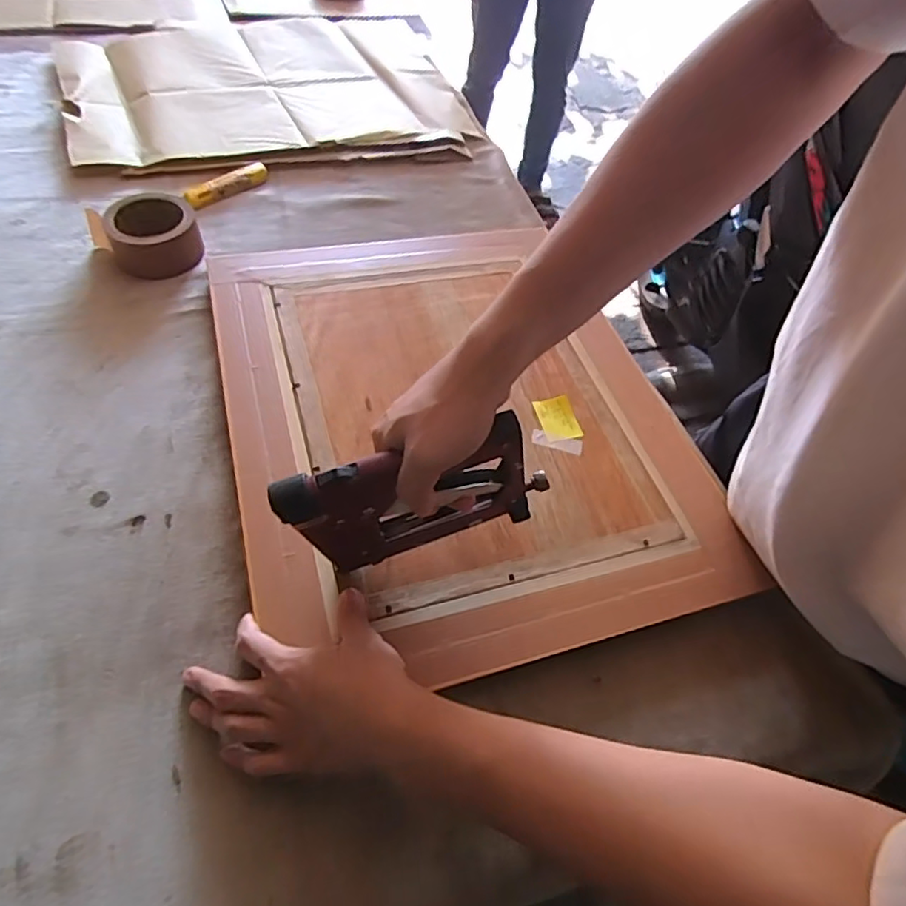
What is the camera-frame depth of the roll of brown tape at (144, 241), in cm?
68.4
